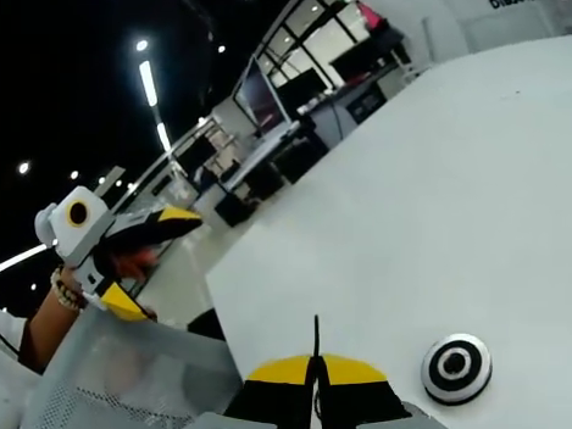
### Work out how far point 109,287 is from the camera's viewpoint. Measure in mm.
179 mm

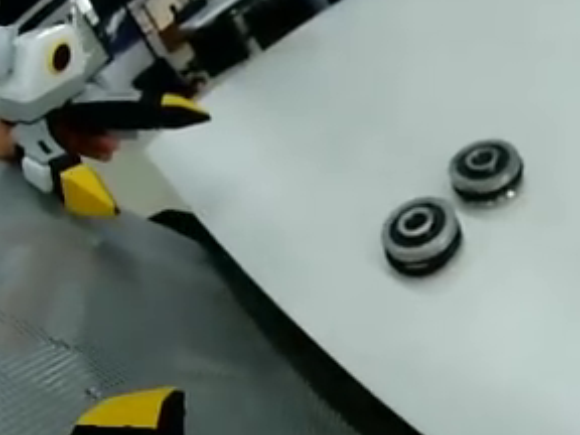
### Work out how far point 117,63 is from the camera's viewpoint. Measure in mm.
3427 mm

